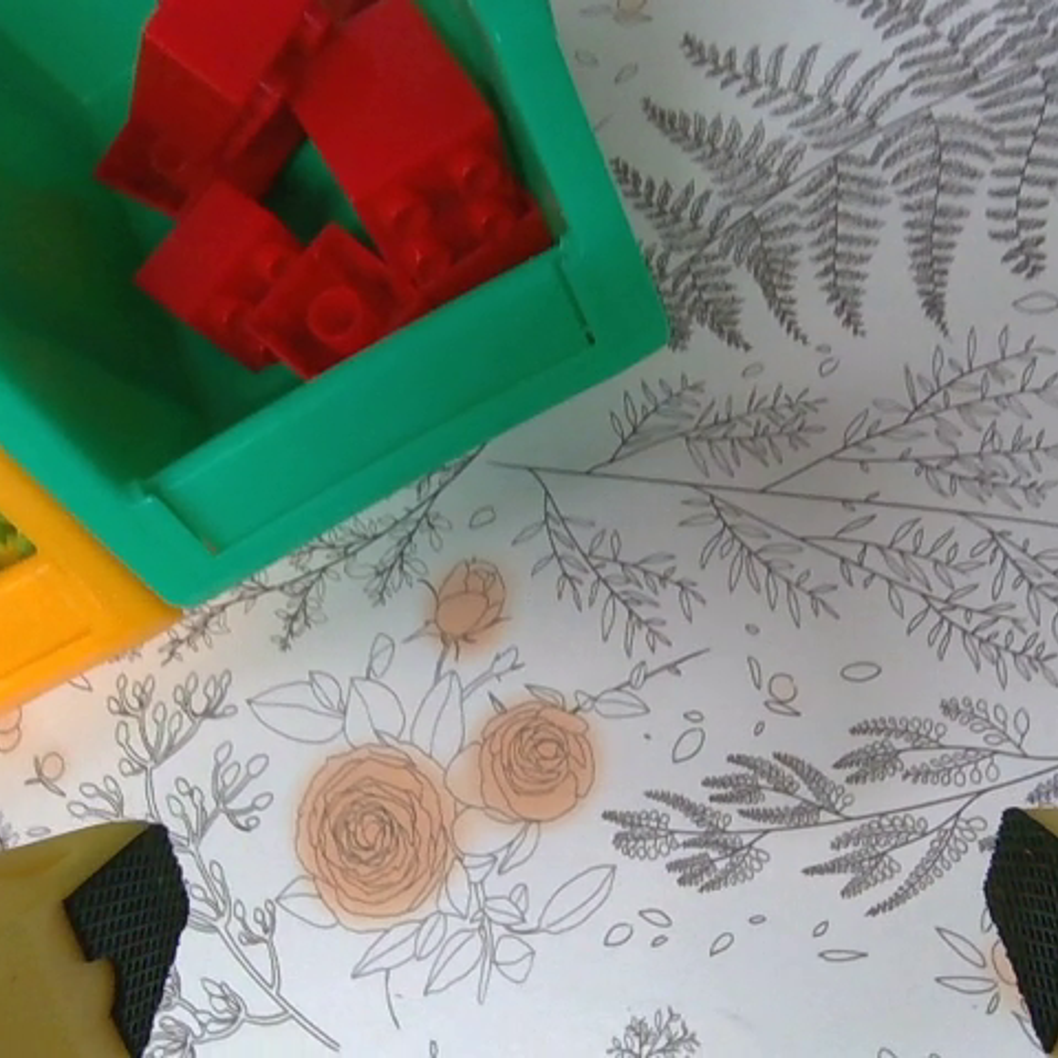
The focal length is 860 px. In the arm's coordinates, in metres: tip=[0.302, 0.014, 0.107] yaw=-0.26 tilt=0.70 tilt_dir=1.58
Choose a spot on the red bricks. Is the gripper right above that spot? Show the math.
Red bricks: at (360, 155)
Spot straight below the gripper: (680, 794)
Error right in the image ≈ -0.050 m
Error up in the image ≈ 0.120 m
Image right, in the arm's axes = (cos(yaw), sin(yaw)) = (cos(-0.26), sin(-0.26)) = (0.966, -0.257)
Image up, in the arm's axes = (-sin(yaw), cos(yaw)) = (0.257, 0.966)
Move = error right · image right + error up · image up = -0.050 · (0.966, -0.257) + 0.120 · (0.257, 0.966) = (-0.017, 0.129) m
Goal = tip + move = (0.302, 0.014) + (-0.017, 0.129) = (0.285, 0.143) m
Distance to move = √((-0.017)² + 0.129²) = 0.130 m
Lined up (within 0.02 m)? 0.130 ≥ 0.02, so no
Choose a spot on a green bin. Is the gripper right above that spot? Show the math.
Green bin: at (395, 422)
Spot straight below the gripper: (680, 794)
Error right in the image ≈ -0.050 m
Error up in the image ≈ 0.074 m
Image right, in the arm's axes = (cos(yaw), sin(yaw)) = (cos(-0.26), sin(-0.26)) = (0.966, -0.257)
Image up, in the arm's axes = (-sin(yaw), cos(yaw)) = (0.257, 0.966)
Move = error right · image right + error up · image up = -0.050 · (0.966, -0.257) + 0.074 · (0.257, 0.966) = (-0.029, 0.084) m
Goal = tip + move = (0.302, 0.014) + (-0.029, 0.084) = (0.273, 0.098) m
Distance to move = √((-0.029)² + 0.084²) = 0.089 m
Lined up (within 0.02 m)? 0.089 ≥ 0.02, so no
